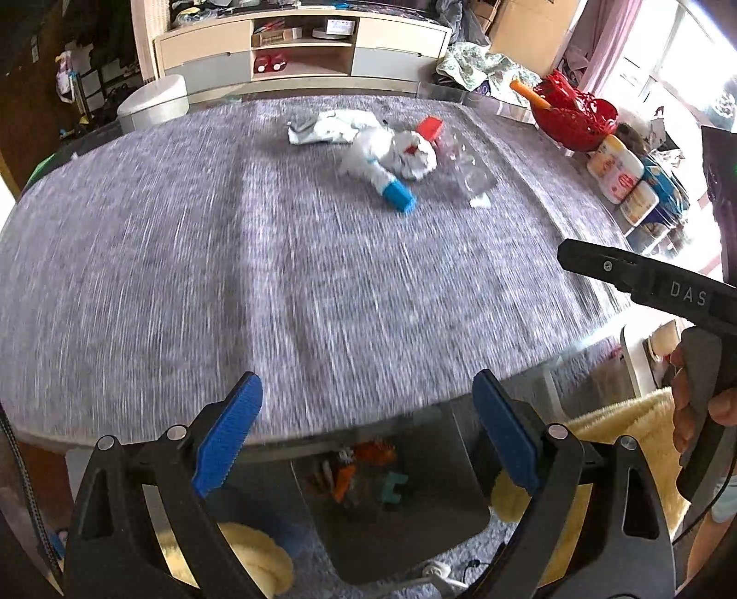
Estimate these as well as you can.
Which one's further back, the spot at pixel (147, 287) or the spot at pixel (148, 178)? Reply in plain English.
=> I think the spot at pixel (148, 178).
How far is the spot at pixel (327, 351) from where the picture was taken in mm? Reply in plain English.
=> I'd estimate 160 millimeters.
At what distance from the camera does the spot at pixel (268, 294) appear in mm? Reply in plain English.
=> The camera is 171 millimeters from the spot at pixel (268, 294).
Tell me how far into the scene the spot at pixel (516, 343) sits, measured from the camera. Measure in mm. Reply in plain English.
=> It's about 182 millimeters away.
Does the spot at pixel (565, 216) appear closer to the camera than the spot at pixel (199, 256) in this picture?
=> No.
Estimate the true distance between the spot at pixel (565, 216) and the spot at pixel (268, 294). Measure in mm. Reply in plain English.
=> About 337 millimeters apart.
